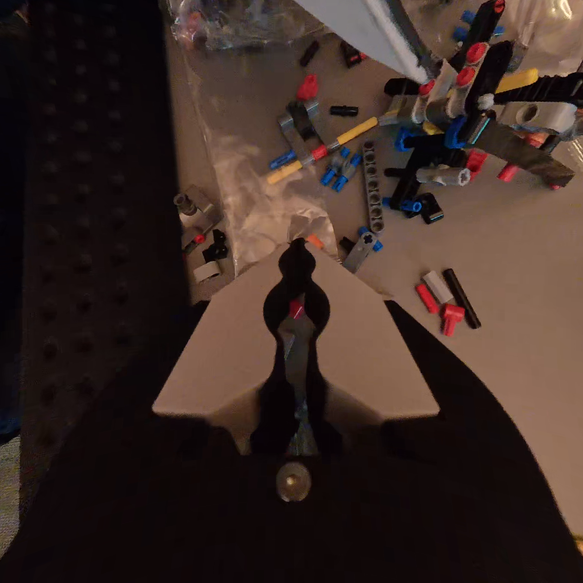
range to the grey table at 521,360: 5.6 inches
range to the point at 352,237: 6.5 inches
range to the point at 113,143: 7.0 inches
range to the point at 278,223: 6.8 inches
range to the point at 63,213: 7.0 inches
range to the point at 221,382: 2.8 inches
